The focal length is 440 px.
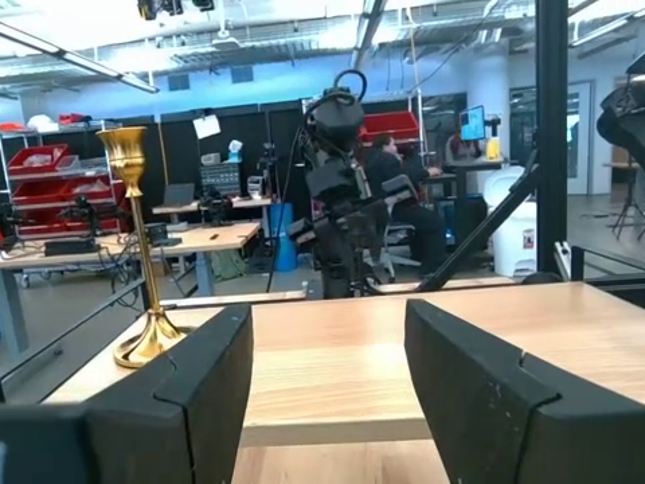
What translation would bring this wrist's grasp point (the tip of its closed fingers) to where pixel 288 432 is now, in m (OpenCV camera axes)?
(-0.020, 0.074, 0.103)

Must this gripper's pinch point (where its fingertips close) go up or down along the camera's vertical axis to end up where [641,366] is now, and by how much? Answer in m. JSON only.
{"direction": "down", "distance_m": 0.046}

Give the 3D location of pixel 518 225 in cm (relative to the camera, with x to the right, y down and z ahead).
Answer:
(165.9, -14.2, 382.0)

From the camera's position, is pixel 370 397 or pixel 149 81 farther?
pixel 149 81

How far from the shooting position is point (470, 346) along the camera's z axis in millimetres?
81

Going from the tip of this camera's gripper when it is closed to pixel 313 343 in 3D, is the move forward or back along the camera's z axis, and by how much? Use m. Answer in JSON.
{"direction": "forward", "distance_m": 0.195}

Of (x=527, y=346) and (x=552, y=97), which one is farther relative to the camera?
(x=552, y=97)

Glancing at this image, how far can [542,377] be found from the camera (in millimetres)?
69

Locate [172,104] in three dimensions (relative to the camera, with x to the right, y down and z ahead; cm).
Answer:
(-170.8, -156.7, 484.2)

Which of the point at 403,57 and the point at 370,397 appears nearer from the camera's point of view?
the point at 370,397

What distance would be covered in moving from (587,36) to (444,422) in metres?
5.28

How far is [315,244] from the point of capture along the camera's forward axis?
0.62 metres

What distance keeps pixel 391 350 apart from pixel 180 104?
5122mm

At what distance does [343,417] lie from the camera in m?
0.22

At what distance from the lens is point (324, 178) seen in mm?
562

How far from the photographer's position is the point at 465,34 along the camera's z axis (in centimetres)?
448.7

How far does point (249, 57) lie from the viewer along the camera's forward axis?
4.73 m

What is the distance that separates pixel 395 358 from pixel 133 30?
4.90 m

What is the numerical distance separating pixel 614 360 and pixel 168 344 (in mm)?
275

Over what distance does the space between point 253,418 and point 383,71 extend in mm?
4737

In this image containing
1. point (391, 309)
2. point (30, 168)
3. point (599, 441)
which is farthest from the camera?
point (30, 168)

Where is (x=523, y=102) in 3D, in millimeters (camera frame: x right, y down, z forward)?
(1980, -1377, 4439)

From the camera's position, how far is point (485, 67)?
4485mm

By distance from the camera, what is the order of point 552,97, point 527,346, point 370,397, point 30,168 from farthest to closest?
point 30,168, point 552,97, point 527,346, point 370,397

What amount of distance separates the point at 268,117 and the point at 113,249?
2.86 metres

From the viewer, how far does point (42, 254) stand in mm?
2144

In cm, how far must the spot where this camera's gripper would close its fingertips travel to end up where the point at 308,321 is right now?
24.1
